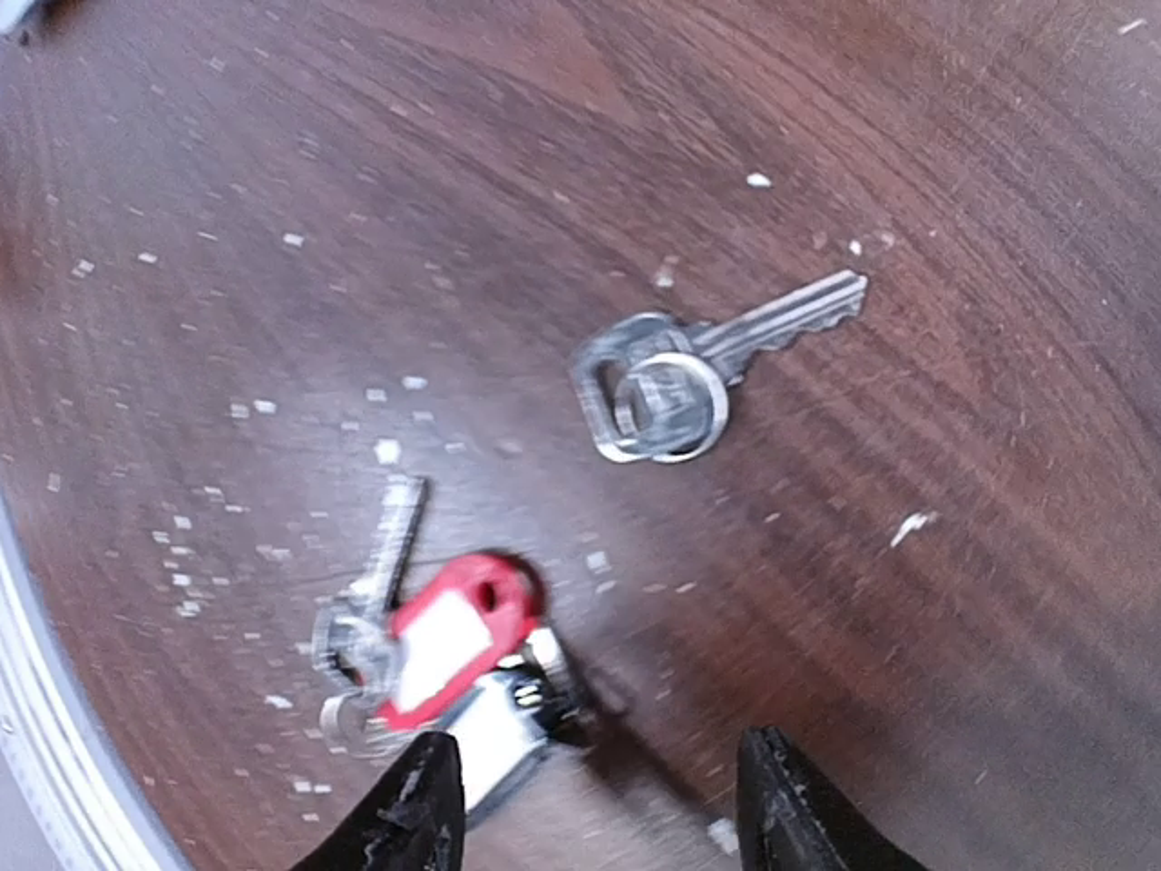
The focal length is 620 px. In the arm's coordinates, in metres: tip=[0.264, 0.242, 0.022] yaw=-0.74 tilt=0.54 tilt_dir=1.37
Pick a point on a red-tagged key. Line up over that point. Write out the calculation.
Red-tagged key: pixel (474, 616)
Where the gripper would land: (622, 725)
Error right in the image ≈ -0.028 m
Error up in the image ≈ 0.020 m
Image right, in the arm's axes = (cos(yaw), sin(yaw)) = (cos(-0.74), sin(-0.74)) = (0.738, -0.674)
Image up, in the arm's axes = (-sin(yaw), cos(yaw)) = (0.674, 0.738)
Move = error right · image right + error up · image up = -0.028 · (0.738, -0.674) + 0.020 · (0.674, 0.738) = (-0.007, 0.034) m
New position = tip + move = (0.264, 0.242) + (-0.007, 0.034) = (0.257, 0.276) m
Length of the move = √((-0.007)² + 0.034²) = 0.035 m
Lined up before the move (within 0.02 m)? 0.035 ≥ 0.02, so no
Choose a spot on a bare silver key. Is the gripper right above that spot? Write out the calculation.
Bare silver key: pixel (817, 307)
Where the gripper would land: (622, 725)
Error right in the image ≈ 0.036 m
Error up in the image ≈ 0.075 m
Image right, in the arm's axes = (cos(yaw), sin(yaw)) = (cos(-0.74), sin(-0.74)) = (0.738, -0.674)
Image up, in the arm's axes = (-sin(yaw), cos(yaw)) = (0.674, 0.738)
Move = error right · image right + error up · image up = 0.036 · (0.738, -0.674) + 0.075 · (0.674, 0.738) = (0.077, 0.031) m
New position = tip + move = (0.264, 0.242) + (0.077, 0.031) = (0.341, 0.273) m
Length of the move = √(0.077² + 0.031²) = 0.083 m
Lined up (within 0.02 m)? 0.083 ≥ 0.02, so no
